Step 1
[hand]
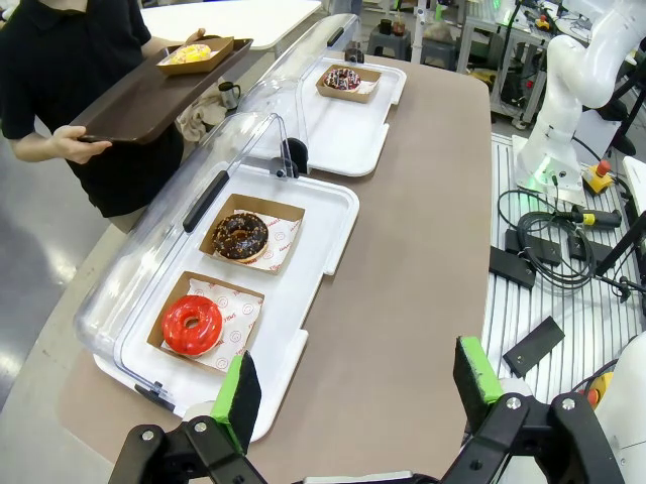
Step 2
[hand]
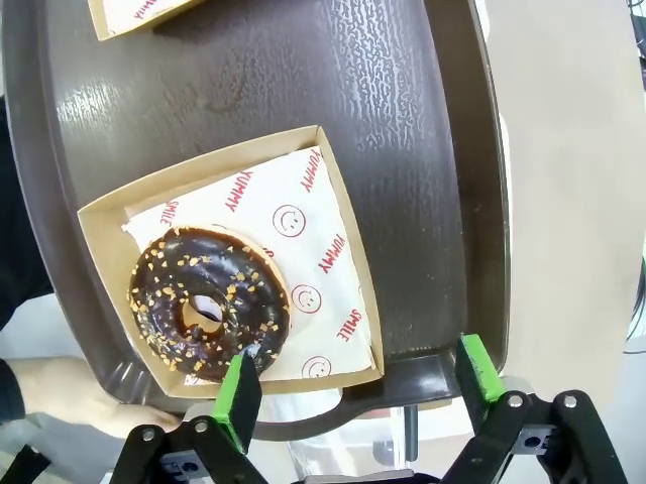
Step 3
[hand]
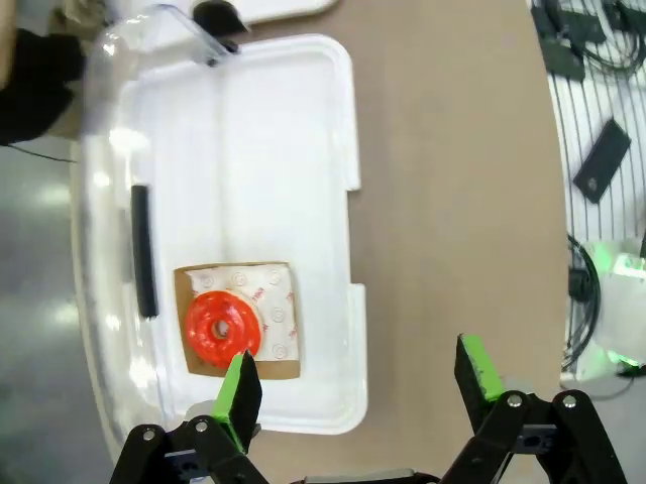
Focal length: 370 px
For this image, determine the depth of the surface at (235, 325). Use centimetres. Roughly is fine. about 40 centimetres
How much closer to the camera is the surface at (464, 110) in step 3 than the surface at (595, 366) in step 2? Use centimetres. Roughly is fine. 7 centimetres
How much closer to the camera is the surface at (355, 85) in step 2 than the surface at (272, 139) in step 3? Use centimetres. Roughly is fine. 21 centimetres
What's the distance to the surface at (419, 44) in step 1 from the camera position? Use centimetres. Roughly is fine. about 195 centimetres
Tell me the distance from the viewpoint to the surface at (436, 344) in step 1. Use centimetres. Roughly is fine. about 51 centimetres
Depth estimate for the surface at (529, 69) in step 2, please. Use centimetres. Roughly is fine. about 33 centimetres
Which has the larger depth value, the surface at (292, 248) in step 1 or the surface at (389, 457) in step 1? the surface at (292, 248) in step 1
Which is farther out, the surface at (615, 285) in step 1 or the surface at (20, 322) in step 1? the surface at (20, 322) in step 1
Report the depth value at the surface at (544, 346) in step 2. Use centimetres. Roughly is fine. about 44 centimetres
